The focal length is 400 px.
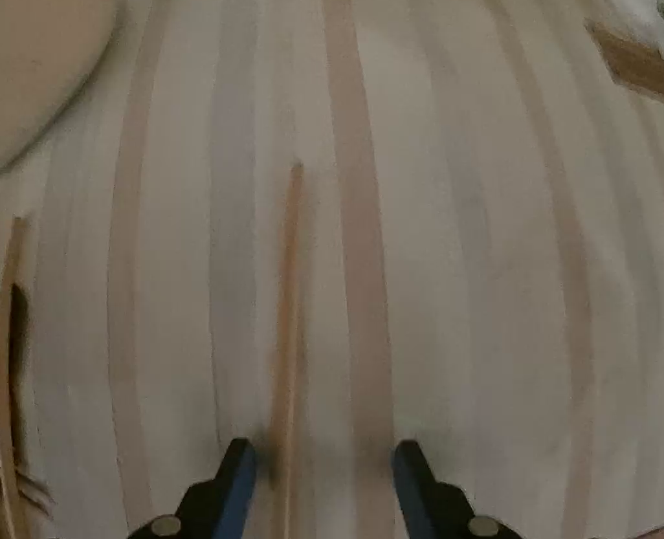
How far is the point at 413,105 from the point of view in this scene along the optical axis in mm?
145

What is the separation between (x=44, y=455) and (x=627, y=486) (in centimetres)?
24.1

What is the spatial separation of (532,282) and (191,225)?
12.2cm

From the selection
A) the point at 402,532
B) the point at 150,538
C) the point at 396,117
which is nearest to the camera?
the point at 150,538

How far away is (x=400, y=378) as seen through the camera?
0.404ft

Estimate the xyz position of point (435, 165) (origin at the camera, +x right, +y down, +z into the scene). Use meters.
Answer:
(0.037, -0.039, 0.139)

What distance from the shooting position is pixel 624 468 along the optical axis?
0.117 meters

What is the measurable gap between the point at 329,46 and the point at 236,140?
0.193ft

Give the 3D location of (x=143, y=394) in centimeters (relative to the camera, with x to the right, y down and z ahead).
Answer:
(-6.4, 4.0, 12.0)

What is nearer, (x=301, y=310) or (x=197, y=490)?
(x=197, y=490)

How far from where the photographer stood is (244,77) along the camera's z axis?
0.146 metres

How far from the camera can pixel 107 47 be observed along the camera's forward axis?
0.153 m

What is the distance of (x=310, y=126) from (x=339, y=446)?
0.112 meters

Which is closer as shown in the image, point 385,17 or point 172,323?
point 172,323

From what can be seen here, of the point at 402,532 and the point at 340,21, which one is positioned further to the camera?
the point at 340,21

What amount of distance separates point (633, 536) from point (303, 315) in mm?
178

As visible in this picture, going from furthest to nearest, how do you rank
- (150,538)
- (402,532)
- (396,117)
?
(396,117), (402,532), (150,538)

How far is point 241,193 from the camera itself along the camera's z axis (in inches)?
5.32

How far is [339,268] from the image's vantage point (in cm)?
13.0

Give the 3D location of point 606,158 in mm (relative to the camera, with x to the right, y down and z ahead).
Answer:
(122, -57, 146)

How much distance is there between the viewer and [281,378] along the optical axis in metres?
0.122

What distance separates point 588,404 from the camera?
0.123 meters

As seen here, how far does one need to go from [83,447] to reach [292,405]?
0.082 meters
